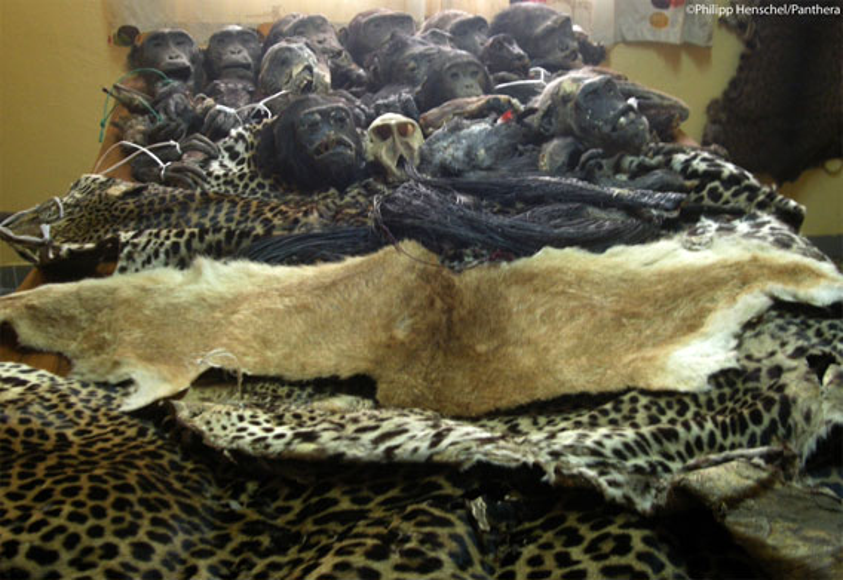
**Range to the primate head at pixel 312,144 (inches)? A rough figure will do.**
84 inches.

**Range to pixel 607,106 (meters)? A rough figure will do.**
2.08 meters.

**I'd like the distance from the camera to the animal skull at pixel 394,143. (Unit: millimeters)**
2181 millimeters.

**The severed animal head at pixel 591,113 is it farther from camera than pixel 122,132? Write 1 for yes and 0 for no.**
0

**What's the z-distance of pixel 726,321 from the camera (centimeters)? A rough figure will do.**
169 centimeters.

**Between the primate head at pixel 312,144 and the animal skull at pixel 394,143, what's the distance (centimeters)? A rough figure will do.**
16 centimeters.

